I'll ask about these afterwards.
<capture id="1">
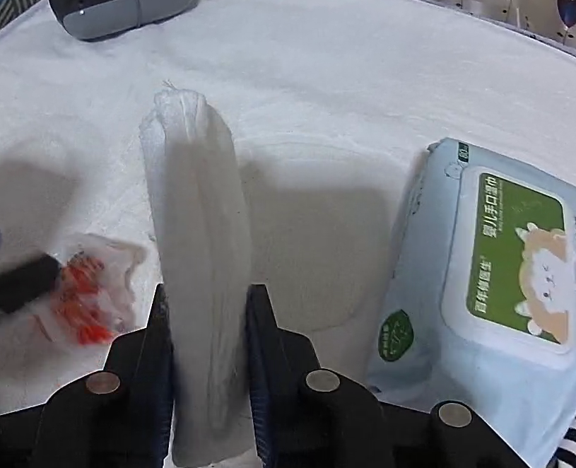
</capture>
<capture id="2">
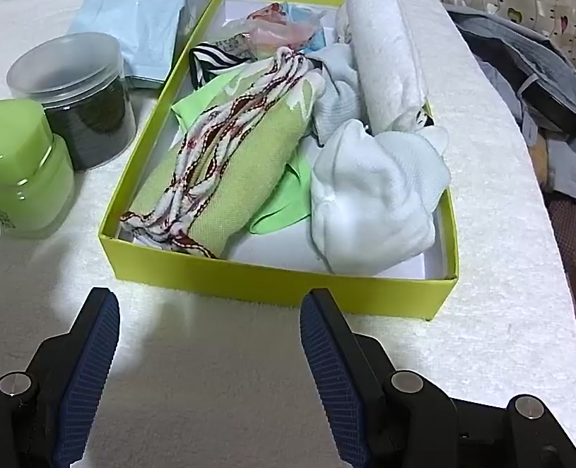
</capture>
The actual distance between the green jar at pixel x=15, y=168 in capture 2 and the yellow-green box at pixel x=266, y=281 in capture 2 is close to 12 centimetres.
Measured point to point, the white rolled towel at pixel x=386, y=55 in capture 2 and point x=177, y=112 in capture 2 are 12 centimetres apart.
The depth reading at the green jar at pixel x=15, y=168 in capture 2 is 17 centimetres.
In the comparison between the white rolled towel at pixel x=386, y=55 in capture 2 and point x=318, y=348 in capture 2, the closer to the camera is point x=318, y=348 in capture 2.
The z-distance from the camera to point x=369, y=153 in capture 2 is 16 centimetres.
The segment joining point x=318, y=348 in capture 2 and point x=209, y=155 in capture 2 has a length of 10 centimetres.
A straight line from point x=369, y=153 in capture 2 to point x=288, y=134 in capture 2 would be 4 centimetres long.
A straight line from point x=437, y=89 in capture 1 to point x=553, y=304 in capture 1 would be 22 centimetres long.
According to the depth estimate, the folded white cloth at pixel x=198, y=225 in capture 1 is 10 centimetres from the camera.
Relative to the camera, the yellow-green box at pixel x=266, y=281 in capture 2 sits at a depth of 17 centimetres.
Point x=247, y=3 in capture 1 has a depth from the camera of 38 centimetres.
